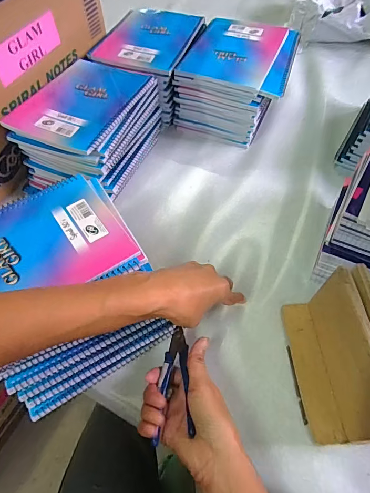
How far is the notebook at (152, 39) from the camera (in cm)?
59.3
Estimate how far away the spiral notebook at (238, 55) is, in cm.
56.8
